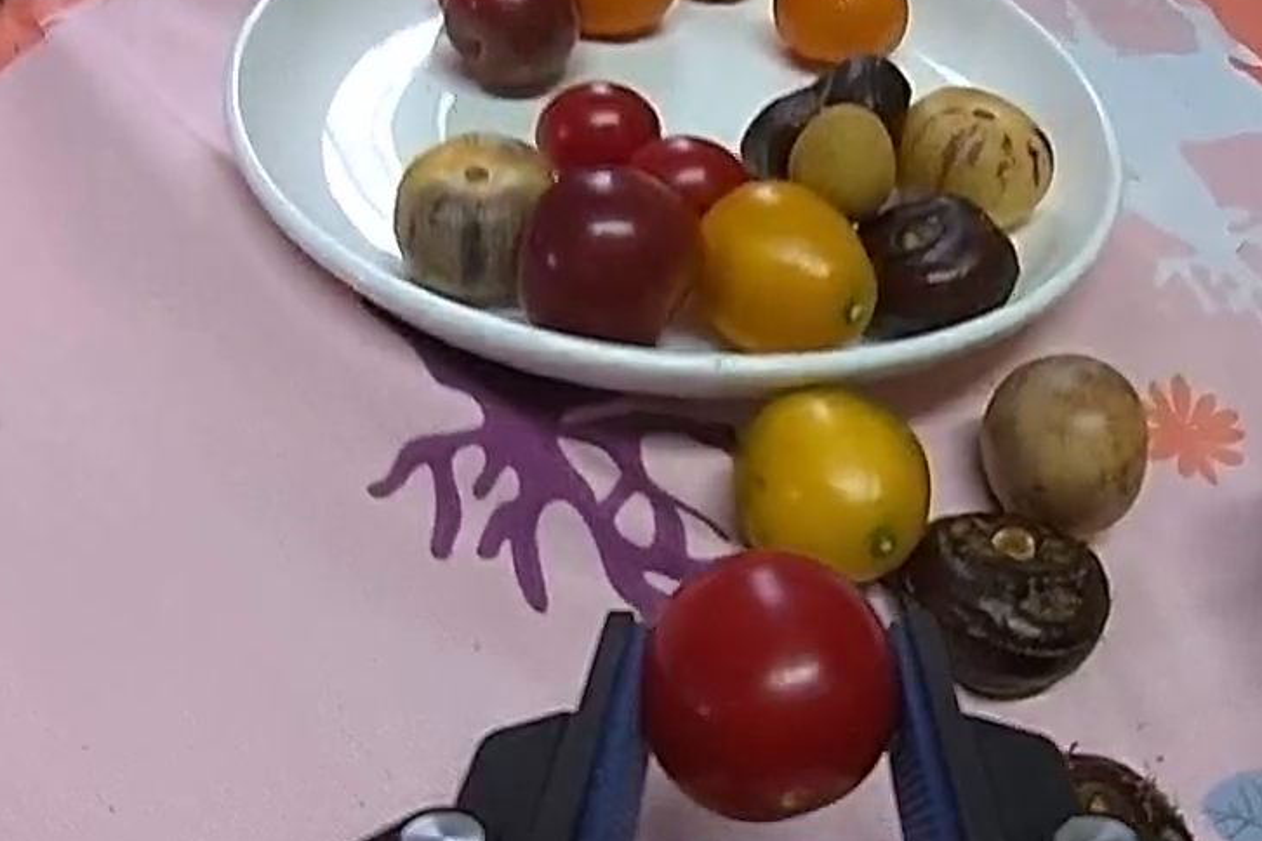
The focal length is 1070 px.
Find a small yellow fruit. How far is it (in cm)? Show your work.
Location: (826, 468)
Endpoints: (738, 447), (928, 513)
Size in the image = √((928 - 738)² + (513 - 447)²) = 201 px
Physical size ≈ 3.9 cm
Depth = focal length × physical size / size in the image = 1070 × 3.9 / 201 = 20.8 cm
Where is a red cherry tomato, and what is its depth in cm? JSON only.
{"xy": [710, 162], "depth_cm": 25.2}
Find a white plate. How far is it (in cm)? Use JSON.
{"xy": [343, 77], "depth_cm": 29.4}
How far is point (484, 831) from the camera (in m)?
0.076
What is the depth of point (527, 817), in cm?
8.1
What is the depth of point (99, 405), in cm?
21.0
